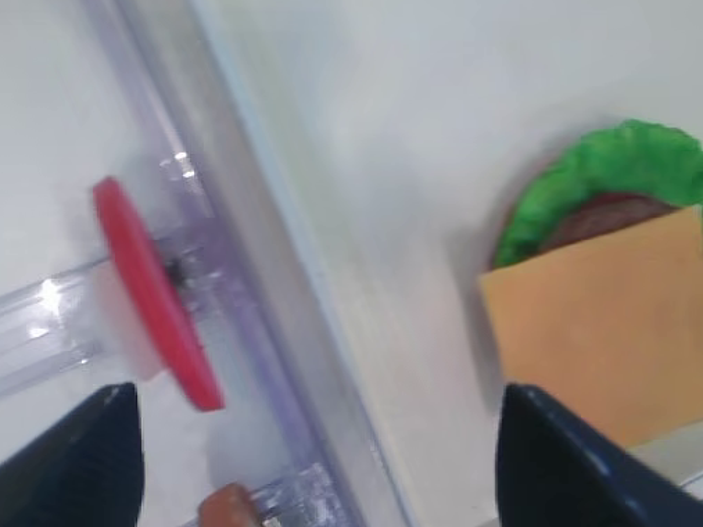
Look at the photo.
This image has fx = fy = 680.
Query: What distance separates the spot at pixel <154, 36> from the camera? No need to be exact. Write numbers in words.
Result: twenty-four centimetres
Query: Measure how far the spot at pixel <448, 433> and the spot at pixel <667, 165> are from each other. No need to be exact. Write numbers in words.
Result: fifteen centimetres
Query: Is the spot at pixel <671, 450> less than 20 centimetres out from the lens? (Y/N)
Result: N
